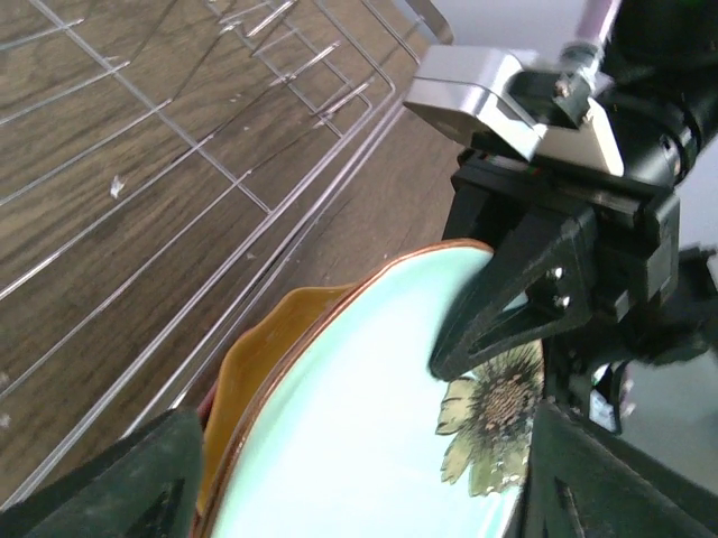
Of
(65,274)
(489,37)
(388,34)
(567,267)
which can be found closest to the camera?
(567,267)

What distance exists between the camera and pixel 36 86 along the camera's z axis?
0.243 meters

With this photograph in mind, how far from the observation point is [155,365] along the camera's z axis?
0.224m

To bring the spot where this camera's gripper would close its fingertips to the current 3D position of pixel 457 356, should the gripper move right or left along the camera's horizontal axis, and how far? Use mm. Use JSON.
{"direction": "right", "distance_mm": 38}

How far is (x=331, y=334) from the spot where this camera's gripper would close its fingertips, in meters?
0.041

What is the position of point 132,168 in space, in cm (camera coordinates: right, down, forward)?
(-13.6, -6.2, 25.8)

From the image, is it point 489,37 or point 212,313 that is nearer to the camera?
point 212,313

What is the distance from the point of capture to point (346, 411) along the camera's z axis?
0.152 meters

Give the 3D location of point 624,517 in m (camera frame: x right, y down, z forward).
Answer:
(0.037, 0.035, 0.062)

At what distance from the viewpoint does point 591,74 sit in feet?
0.450

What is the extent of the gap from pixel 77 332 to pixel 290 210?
0.156 meters

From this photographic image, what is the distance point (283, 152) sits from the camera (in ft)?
1.102

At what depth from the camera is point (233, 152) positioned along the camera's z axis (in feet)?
1.008

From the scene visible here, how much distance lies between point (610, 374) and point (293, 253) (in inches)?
15.56

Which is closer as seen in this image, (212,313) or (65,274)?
(65,274)

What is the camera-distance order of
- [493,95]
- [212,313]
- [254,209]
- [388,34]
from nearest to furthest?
[493,95] < [212,313] < [254,209] < [388,34]

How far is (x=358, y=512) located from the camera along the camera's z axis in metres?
0.175

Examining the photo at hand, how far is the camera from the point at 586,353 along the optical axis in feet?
1.431

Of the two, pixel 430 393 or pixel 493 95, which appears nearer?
pixel 493 95

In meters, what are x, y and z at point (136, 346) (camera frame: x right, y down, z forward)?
(-0.115, 0.038, 0.222)

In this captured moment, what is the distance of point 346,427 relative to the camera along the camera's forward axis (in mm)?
155

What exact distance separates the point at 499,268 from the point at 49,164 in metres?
0.235

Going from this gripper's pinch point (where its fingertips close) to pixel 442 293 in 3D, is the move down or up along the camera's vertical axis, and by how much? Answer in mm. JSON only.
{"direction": "up", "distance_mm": 27}

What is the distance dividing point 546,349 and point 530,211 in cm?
30.1

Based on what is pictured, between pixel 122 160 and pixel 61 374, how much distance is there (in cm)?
12.7

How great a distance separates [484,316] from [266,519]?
0.104 metres

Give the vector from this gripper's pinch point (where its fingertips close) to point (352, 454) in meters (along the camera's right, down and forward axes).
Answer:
(-0.005, 0.033, 0.068)
